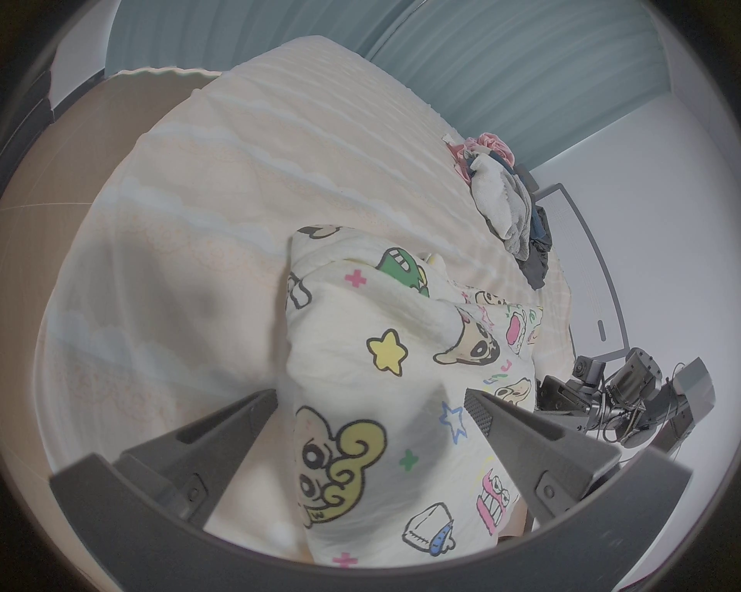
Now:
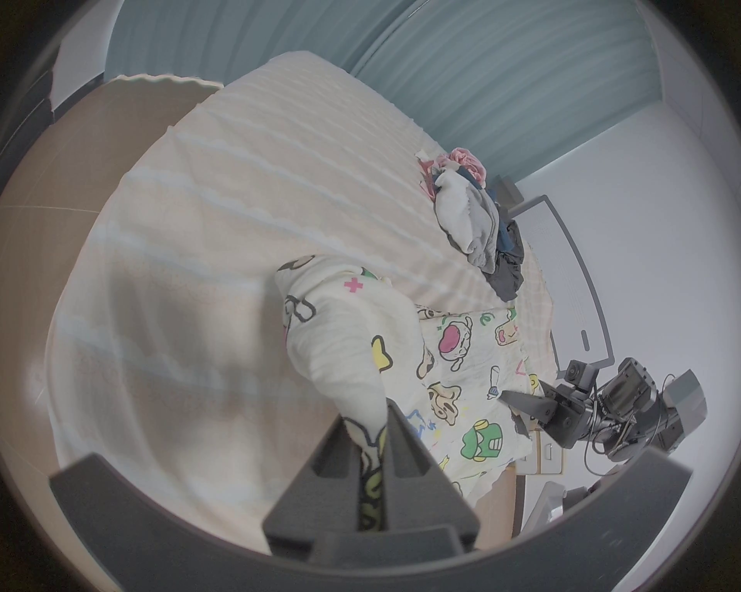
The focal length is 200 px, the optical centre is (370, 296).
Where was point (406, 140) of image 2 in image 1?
[432, 124]
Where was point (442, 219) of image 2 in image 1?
[481, 204]
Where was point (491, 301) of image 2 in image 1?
[526, 288]
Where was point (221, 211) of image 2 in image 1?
[276, 172]
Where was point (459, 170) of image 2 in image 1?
[491, 154]
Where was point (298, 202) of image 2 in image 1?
[359, 172]
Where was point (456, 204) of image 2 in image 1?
[493, 189]
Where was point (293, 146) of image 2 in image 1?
[339, 116]
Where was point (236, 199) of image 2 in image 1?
[292, 161]
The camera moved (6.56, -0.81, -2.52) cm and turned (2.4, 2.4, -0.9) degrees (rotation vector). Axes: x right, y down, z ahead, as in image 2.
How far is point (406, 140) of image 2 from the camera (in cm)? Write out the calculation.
Match in image 1: (432, 124)
Lens distortion: too large to triangulate
Depth ≈ 58.0 cm
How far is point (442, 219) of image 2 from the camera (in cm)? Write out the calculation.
Match in image 1: (481, 204)
Lens distortion: too large to triangulate
Depth ≈ 42.6 cm
